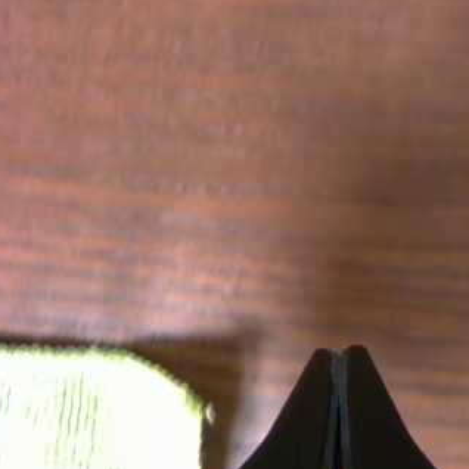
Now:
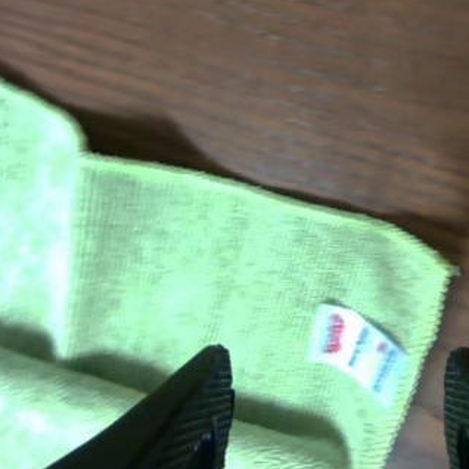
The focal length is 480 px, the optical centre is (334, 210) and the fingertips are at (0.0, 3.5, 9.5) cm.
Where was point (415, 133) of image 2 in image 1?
[152, 230]
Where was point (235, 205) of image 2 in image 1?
out of view
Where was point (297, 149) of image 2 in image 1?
out of view
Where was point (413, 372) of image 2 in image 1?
out of view
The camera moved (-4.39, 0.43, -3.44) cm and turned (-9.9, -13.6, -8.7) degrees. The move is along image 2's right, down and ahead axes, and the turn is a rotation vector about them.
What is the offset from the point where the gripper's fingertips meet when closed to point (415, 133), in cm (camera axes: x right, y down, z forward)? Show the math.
Match in image 1: (152, 230)
Lens distortion: small
Without the rotation = (152, 230) rotated by (9.9, 13.6, 8.7) degrees = (277, 130)
Shift in x = 277 - 415 = -138 px
Pixels from centre = 277 - 334 = -57 px
Depth = (focal length * move right - pixels from centre * move ahead) / shift = (480 * (-4.39) - (-57) * (-3.44)) / (-138) = (-2107.2 - 196.08) / (-138) = -2303.28 / (-138) = 16.7 cm
Right of the camera = (x - centre x) * depth / focal length = (415 - 334) * 16.7 / 480 = 2.8 cm
Down from the camera = (y - centre y) * depth / focal length = (133 - 210) * 16.7 / 480 = -2.7 cm
From the fingertips = (right, down, depth) - fingertips = (2.8, -2.7, 16.7) - (0.0, 3.5, 9.5) = (2.8, -6.2, 7.2) cm
Between the fingers? no
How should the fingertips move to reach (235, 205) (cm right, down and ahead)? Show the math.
Match in image 1: out of view, so can't triangulate
Estimated depth: about 18.0 cm
Right of the camera = (x - centre x) * depth / focal length = (235 - 334) * 18.0 / 480 = -3.7 cm
Down from the camera = (y - centre y) * depth / focal length = (205 - 210) * 18.0 / 480 = -0.2 cm
From the fingertips = (right, down, depth) - fingertips = (-3.7, -0.2, 18.0) - (0.0, 3.5, 9.5) = (-3.7, -3.7, 8.5) cm
Between the fingers? no
